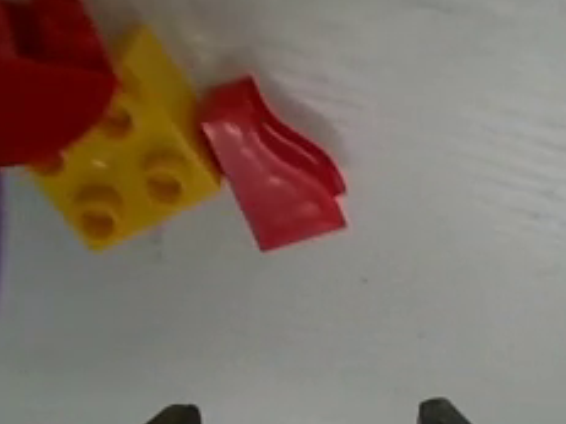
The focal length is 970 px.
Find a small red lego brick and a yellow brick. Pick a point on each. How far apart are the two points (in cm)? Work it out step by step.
Small red lego brick: pixel (285, 185), depth ≈ 19.5 cm
Yellow brick: pixel (138, 167), depth ≈ 18.5 cm
Gap across the image ≈ 2.8 cm
Depth gap = 19.5 - 18.5 = 1.0 cm
Straight-line distance = sqrt(gap across the image^2 + depth gap^2) = sqrt(2.8^2 + 1.0^2) = 3.0 cm
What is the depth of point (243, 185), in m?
0.194
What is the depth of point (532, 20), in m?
0.188
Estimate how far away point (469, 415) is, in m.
0.248
